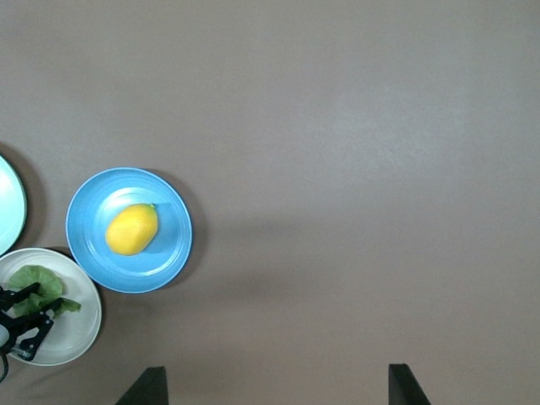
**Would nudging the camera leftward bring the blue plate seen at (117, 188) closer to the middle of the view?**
Yes.

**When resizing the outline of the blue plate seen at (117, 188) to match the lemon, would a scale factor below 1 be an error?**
No.

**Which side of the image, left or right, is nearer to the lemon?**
Left.

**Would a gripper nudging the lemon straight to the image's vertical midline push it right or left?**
Right.

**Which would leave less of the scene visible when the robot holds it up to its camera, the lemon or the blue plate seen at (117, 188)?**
The blue plate.

